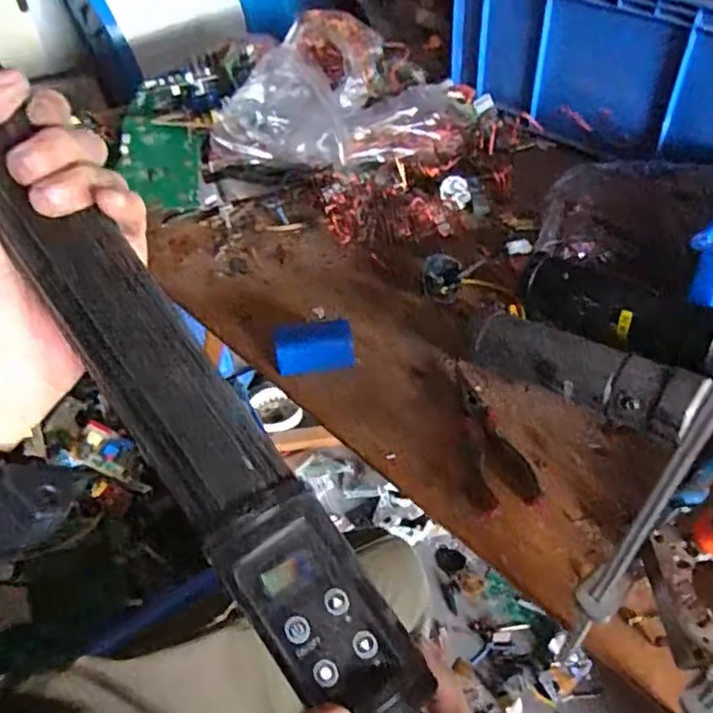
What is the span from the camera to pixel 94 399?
2.881 feet

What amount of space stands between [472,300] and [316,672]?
0.467 metres

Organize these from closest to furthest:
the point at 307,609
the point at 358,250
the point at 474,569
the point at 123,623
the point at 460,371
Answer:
the point at 307,609, the point at 460,371, the point at 358,250, the point at 123,623, the point at 474,569

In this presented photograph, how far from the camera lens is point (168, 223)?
30.55 inches

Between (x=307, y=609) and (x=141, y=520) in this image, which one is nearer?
(x=307, y=609)

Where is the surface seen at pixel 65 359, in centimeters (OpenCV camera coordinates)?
(-13.3, 0.4, 30.7)

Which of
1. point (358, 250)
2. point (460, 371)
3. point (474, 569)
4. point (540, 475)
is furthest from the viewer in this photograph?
point (474, 569)

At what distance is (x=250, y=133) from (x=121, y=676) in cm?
58.7

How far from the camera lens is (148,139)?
817 millimetres

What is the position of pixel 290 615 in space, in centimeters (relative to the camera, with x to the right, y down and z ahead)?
(-2.5, 10.0, 23.3)

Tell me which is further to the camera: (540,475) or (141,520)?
(141,520)

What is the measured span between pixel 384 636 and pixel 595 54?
2.573 feet

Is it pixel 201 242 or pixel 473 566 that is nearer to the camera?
pixel 201 242

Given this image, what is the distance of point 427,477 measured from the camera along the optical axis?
0.481m

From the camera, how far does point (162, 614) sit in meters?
0.762

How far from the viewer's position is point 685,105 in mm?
736

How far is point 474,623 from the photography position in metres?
1.109

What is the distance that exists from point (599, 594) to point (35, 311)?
12.33 inches

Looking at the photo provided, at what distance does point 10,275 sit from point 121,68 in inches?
48.37

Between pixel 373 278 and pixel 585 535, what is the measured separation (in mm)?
338

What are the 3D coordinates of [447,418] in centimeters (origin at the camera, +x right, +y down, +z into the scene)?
(7.7, 5.4, 51.9)

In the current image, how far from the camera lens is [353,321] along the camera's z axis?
24.77 inches

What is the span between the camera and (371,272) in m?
0.660
